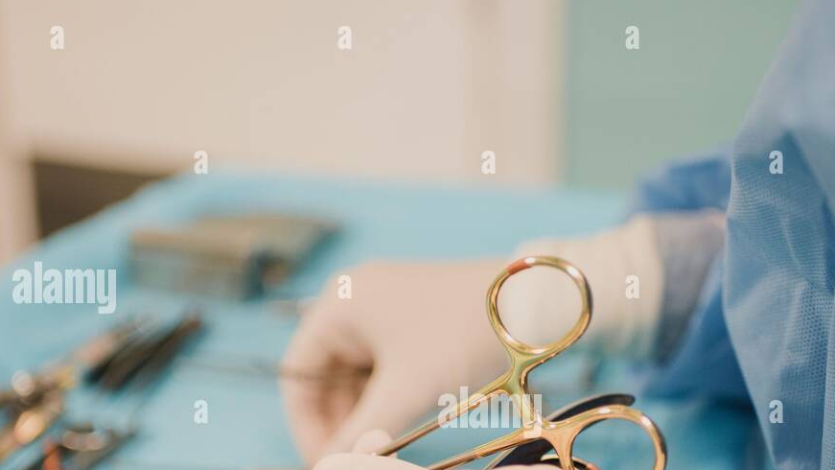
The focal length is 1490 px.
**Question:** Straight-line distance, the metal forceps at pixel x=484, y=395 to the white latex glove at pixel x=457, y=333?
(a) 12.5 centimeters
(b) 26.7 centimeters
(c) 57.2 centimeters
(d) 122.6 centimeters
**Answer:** (a) 12.5 centimeters

